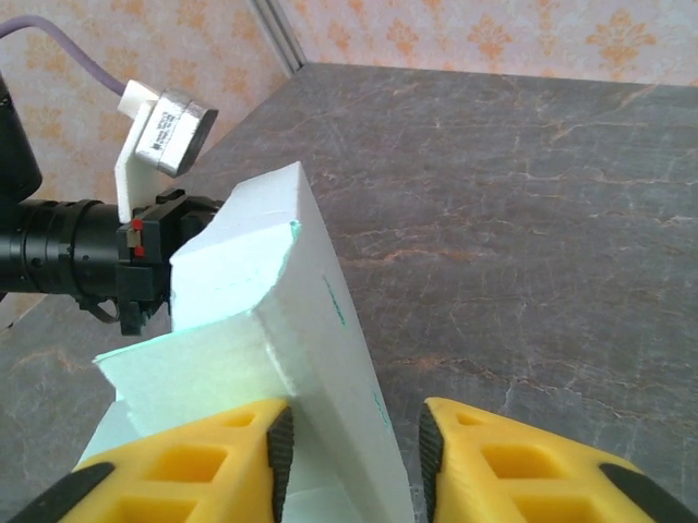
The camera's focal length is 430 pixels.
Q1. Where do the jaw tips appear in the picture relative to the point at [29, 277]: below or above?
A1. below

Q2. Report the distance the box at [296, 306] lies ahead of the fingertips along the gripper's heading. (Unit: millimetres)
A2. 15

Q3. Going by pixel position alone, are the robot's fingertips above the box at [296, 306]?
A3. no

